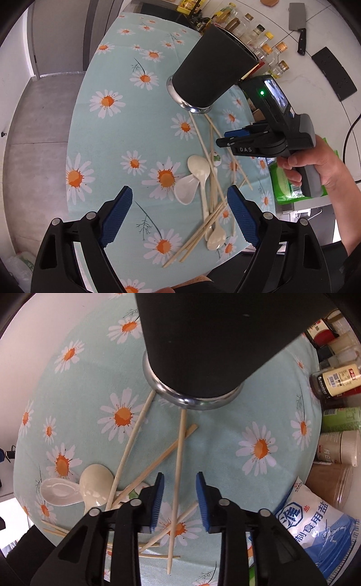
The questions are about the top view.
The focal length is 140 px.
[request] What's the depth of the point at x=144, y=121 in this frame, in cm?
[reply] The point at x=144, y=121 sits about 22.3 cm away.
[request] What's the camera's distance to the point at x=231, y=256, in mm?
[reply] Somewhere near 209 mm.
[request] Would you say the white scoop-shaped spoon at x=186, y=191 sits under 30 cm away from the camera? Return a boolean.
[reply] true
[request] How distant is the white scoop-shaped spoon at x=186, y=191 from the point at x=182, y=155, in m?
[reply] About 0.061 m apart.
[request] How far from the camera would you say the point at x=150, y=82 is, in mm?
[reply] Around 259 mm.
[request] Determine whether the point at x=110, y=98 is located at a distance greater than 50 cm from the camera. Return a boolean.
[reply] false
